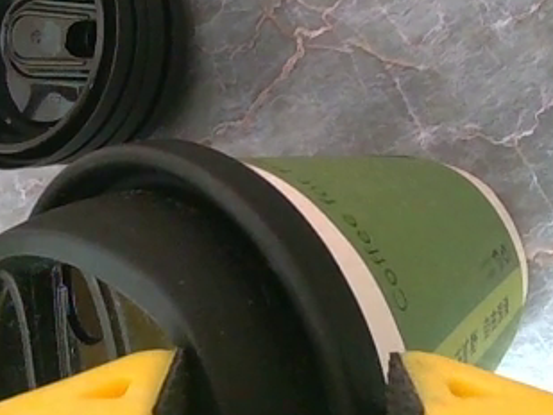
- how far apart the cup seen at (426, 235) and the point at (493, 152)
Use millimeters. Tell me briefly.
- Estimated: 63 mm.
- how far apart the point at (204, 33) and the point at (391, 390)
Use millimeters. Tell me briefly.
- Estimated: 182 mm.
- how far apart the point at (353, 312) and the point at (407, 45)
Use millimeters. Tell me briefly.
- Estimated: 122 mm.
